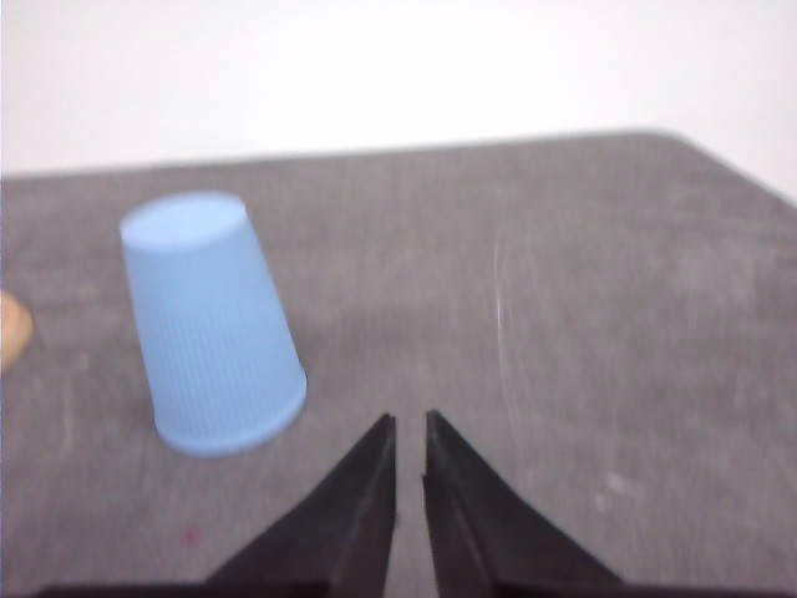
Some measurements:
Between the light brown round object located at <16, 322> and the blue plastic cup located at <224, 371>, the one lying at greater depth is the light brown round object.
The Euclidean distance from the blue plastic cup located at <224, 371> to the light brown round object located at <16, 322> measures 7.6 inches.
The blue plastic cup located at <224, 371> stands 4.2 inches high.
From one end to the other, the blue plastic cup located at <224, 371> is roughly 4.8 inches.
